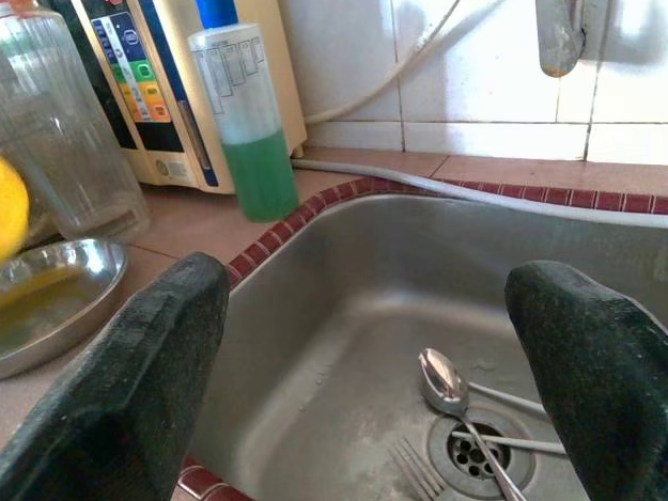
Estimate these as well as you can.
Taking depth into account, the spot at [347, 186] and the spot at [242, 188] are 117 millimeters apart.
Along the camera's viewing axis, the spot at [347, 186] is 460 millimeters out.
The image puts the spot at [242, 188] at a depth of 404 millimeters.
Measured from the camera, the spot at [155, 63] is 385 millimeters away.
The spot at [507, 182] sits 408 millimeters from the camera.
